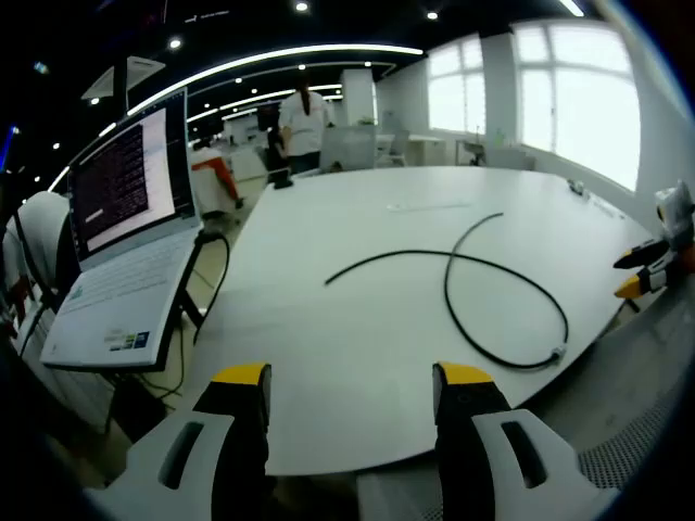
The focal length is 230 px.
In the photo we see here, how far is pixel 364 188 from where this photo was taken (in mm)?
858

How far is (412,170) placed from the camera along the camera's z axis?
1091 mm

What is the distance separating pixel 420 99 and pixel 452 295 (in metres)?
4.813

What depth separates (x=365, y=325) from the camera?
1.055ft

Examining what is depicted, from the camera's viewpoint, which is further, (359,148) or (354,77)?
(354,77)

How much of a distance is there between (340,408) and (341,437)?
37 millimetres

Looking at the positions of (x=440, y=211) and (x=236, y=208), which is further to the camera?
(x=236, y=208)

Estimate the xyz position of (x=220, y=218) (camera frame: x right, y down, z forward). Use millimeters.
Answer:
(-1718, -580, 2655)

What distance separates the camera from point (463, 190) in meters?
0.815

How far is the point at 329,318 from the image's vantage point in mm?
336

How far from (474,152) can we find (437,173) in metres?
2.240

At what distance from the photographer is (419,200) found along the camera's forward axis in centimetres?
72.4

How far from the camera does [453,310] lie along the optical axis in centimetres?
32.1

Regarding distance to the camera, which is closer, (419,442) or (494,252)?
(419,442)

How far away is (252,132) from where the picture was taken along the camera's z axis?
4.509 meters

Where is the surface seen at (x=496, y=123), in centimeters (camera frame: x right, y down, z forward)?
(193.9, -185.5, 217.9)

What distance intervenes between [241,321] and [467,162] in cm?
342.8
